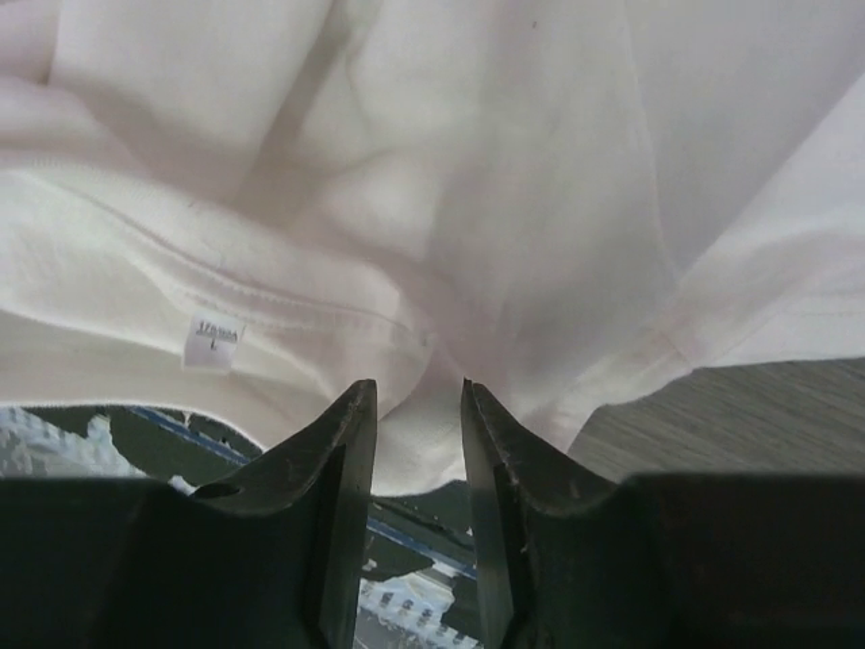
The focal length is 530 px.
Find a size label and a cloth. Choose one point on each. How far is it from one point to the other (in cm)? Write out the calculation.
Size label: pixel (214, 331), depth ~ 14.5 cm
Cloth: pixel (562, 203), depth ~ 15.2 cm
Difference across the image ~ 10.4 cm
Depth difference = 15.2 - 14.5 = 0.7 cm
Distance = sqrt(difference across the image**2 + depth difference**2) = sqrt(10.4**2 + 0.7**2) = 10.4 cm
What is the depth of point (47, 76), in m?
0.128
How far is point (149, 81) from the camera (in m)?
0.130
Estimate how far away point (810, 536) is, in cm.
3.2
